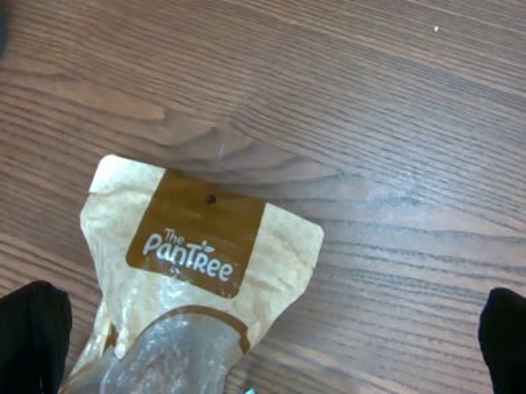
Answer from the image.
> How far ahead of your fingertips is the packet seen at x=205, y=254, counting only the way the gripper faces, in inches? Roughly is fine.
5 in
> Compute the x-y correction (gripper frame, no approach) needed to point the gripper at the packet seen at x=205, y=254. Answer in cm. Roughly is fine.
left: 4 cm and down: 9 cm
